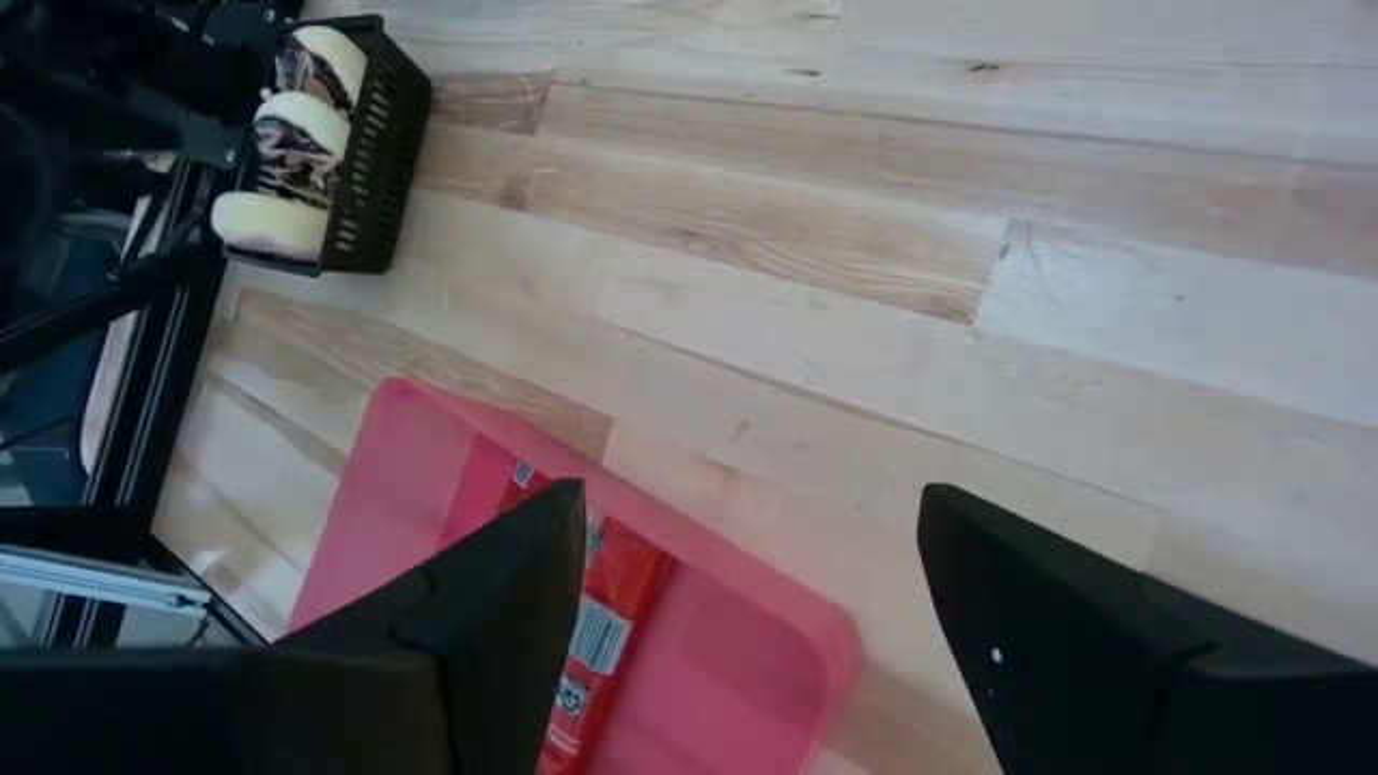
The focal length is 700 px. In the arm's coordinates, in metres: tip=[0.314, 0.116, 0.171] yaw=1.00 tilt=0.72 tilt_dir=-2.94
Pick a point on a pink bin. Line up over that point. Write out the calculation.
Pink bin: at (743, 666)
Spot straight below the gripper: (969, 495)
Error right in the picture ≈ -0.094 m
Error up in the picture ≈ -0.075 m
Picture right, in the arm's axes = (cos(yaw), sin(yaw)) = (cos(1.00), sin(1.00)) = (0.540, 0.841)
Picture up, in the arm's axes = (-sin(yaw), cos(yaw)) = (-0.841, 0.540)
Move = error right × picture right + error up × picture up = -0.094 × (0.540, 0.841) + (-0.075) × (-0.841, 0.540) = (0.012, -0.120) m
Goal = tip + move = (0.314, 0.116) + (0.012, -0.120) = (0.326, -0.004) m
Length of the move = √(0.012² + (-0.120)²) = 0.121 m
Lined up already (within 0.02 m)? 0.121 ≥ 0.02, so no
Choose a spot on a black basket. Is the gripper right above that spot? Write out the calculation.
Black basket: at (390, 110)
Spot straight below the gripper: (969, 495)
Error right in the picture ≈ -0.318 m
Error up in the picture ≈ 0.228 m
Picture right, in the arm's axes = (cos(yaw), sin(yaw)) = (cos(1.00), sin(1.00)) = (0.540, 0.841)
Picture up, in the arm's axes = (-sin(yaw), cos(yaw)) = (-0.841, 0.540)
Move = error right × picture right + error up × picture up = -0.318 × (0.540, 0.841) + 0.228 × (-0.841, 0.540) = (-0.363, -0.144) m
Goal = tip + move = (0.314, 0.116) + (-0.363, -0.144) = (-0.049, -0.028) m
Length of the move = √((-0.363)² + (-0.144)²) = 0.391 m
Lined up (within 0.02 m)? 0.391 ≥ 0.02, so no
